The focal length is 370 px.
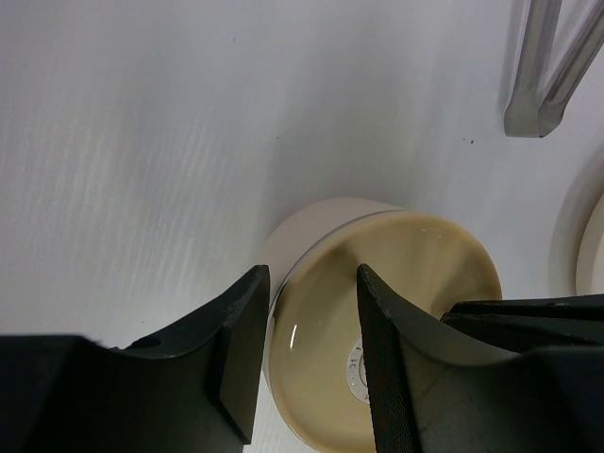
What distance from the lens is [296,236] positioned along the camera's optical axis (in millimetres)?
181

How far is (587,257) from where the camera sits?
27.0 cm

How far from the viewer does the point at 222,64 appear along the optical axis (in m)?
0.176

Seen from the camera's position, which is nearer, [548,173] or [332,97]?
[332,97]

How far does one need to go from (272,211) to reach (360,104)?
7.7cm

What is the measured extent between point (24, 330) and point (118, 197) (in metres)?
0.078

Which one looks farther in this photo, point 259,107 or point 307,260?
point 259,107

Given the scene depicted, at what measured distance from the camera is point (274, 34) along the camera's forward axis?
0.181 metres

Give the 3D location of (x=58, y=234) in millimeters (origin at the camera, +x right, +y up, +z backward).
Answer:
(-116, -3, -170)

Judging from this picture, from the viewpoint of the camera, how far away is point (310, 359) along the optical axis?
14.8 cm

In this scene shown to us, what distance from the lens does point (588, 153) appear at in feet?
0.862

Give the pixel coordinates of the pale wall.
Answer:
(293,245)

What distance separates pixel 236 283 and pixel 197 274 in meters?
0.079

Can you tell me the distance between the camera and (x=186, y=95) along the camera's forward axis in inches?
6.86

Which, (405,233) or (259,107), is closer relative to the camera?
(405,233)

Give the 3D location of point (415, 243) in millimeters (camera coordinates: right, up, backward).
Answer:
(45, -7, -151)

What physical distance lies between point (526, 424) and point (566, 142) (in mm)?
282

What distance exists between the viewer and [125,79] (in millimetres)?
165
